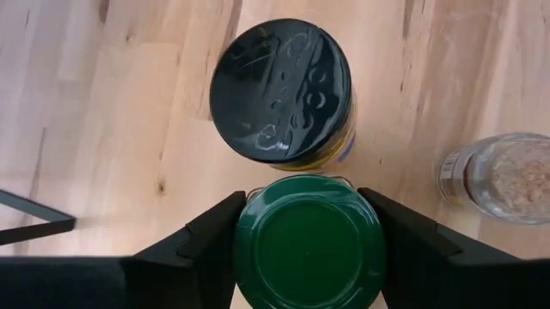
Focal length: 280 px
nearest pick (the spot at column 356, row 32, the spot at column 326, row 290) = The spot at column 326, row 290.
depth of the black lid near column 283, row 89 = 8.3 cm.
3D distance between the spot at column 532, row 243 and the green-lidded jar near column 309, row 243 = 15.7 cm.
